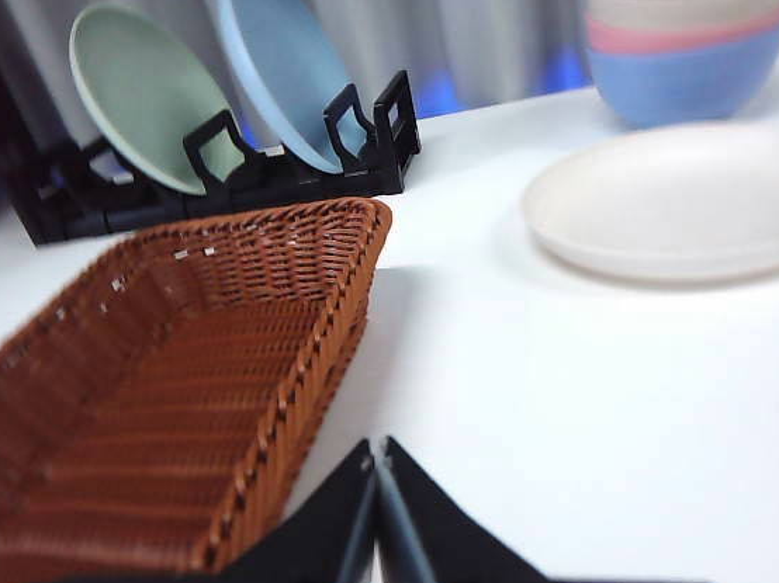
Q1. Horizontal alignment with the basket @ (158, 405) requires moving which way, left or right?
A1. left

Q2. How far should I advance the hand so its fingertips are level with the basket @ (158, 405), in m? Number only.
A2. 0.213

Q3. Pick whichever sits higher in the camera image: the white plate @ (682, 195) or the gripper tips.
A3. the white plate @ (682, 195)

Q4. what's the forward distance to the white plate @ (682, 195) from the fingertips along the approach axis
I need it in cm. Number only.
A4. 32.4

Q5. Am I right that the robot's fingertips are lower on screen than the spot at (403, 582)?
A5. no

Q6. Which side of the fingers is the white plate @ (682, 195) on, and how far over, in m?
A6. 0.209 to the right

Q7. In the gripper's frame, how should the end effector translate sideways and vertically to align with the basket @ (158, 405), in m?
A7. 0.127 to the left and 0.100 down

